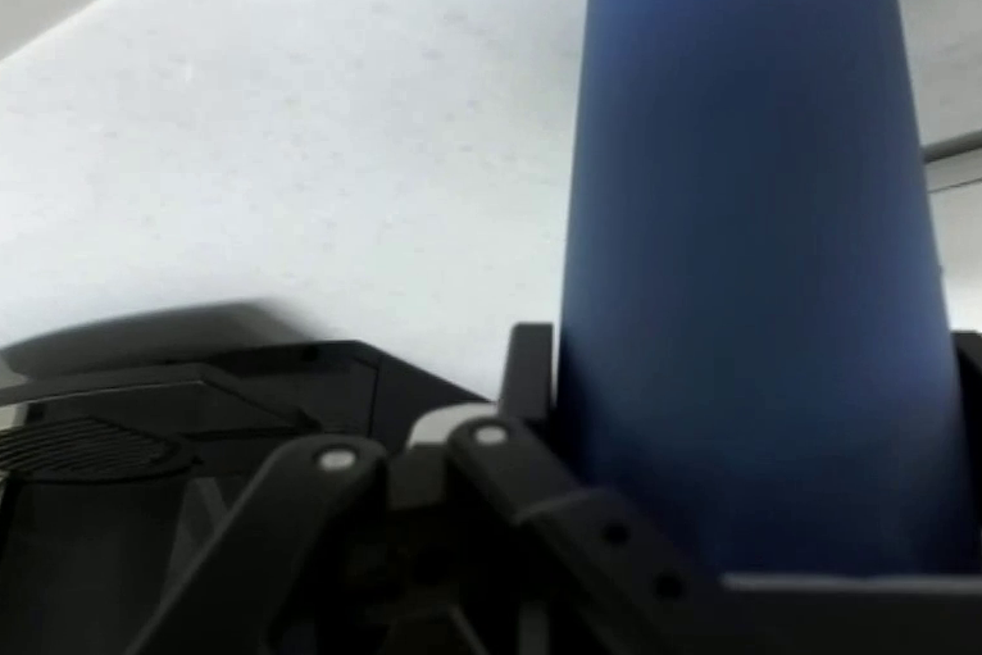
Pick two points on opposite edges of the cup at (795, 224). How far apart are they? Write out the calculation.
Actual span ≈ 5.6 cm
Opposite edges: (565, 258), (928, 205)
Span in pixels = √((928 − 565)² + (258 − 205)²) = 367 px
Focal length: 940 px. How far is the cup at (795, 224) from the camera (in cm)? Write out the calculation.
Distance = focal length × actual span ÷ span in pixels = 940 × 5.6 ÷ 367 = 14.3 cm
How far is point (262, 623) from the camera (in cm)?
8.7
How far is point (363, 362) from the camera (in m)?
0.392
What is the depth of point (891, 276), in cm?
13.2
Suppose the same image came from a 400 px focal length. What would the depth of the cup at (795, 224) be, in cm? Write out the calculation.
Distance = focal length × actual span ÷ span in pixels = 400 × 5.6 ÷ 367 = 6.1 cm
